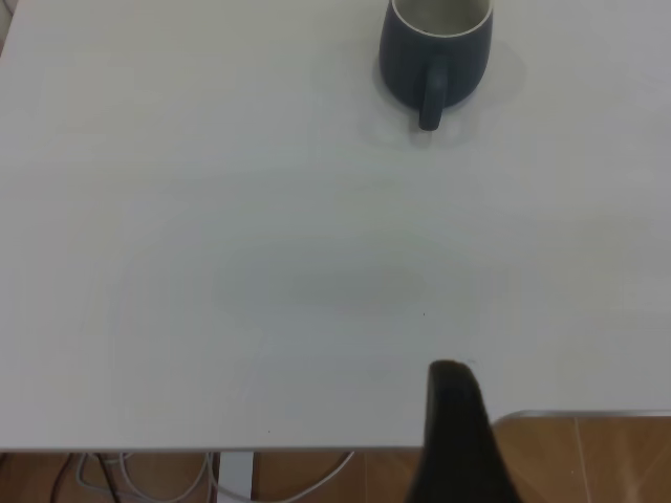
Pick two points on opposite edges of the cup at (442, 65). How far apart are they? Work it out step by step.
Real span: about 8.5 cm
Endpoints: (380, 65), (485, 65)
Apparent span = 485 - 380 = 105 px
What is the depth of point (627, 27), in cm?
56.4
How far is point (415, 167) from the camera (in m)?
0.507
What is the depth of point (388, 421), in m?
0.423
